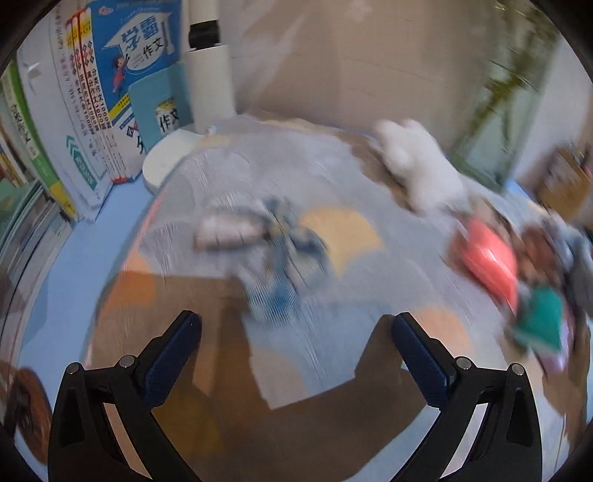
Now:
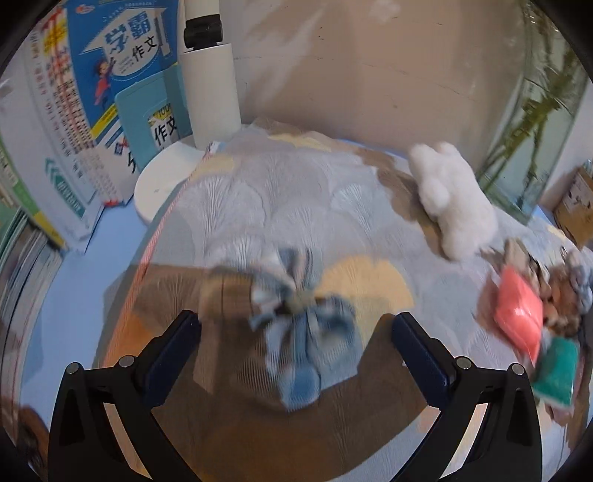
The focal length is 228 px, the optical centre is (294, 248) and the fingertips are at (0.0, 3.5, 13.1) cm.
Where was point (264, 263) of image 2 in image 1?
[251, 207]
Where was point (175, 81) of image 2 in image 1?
[178, 77]
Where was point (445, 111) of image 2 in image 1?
[416, 96]
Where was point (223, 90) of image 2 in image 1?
[221, 83]
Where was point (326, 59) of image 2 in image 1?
[308, 55]
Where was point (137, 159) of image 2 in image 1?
[144, 142]
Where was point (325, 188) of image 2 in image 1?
[304, 158]
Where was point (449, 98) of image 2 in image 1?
[419, 84]
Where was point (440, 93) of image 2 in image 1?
[410, 80]
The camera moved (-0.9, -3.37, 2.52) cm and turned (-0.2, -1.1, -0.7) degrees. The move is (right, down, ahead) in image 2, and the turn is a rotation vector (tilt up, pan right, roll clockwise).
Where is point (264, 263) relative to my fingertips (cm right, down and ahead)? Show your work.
Same point in image 1: (251, 207)
Lens distortion: small
Without the rotation = (251, 207) rotated by (0.2, 1.1, 0.7) degrees = (256, 206)
Disparity in y = 206 - 263 = -57 px
Pixels from centre = 206 - 248 = -42 px
Depth = (focal length * move down - pixels from centre * move ahead) / disparity = (228 * (-3.37) - (-42) * 2.52) / (-57) = (-768.36 - (-105.84)) / (-57) = -662.52 / (-57) = 11.6 cm
Right of the camera = (x - centre x) * depth / focal length = (264 - 294) * 11.6 / 228 = -1.5 cm
Down from the camera = (y - centre y) * depth / focal length = (263 - 248) * 11.6 / 228 = 0.8 cm
From the fingertips = (right, down, depth) - fingertips = (-1.5, 0.8, 11.6) - (0.0, 3.5, 13.1) = (-1.5, -2.7, -1.5) cm
Between the fingers? no
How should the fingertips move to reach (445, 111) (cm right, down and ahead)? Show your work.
Same point in image 1: (416, 96)
Lens distortion: too large to triangulate
Depth by eye ≈ 17.7 cm
Right of the camera ≈ 16.9 cm
Down from the camera ≈ -15.3 cm
From the fingertips = (right, down, depth) - fingertips = (16.9, -15.3, 17.7) - (0.0, 3.5, 13.1) = (16.9, -18.8, 4.6) cm
Between the fingers? no
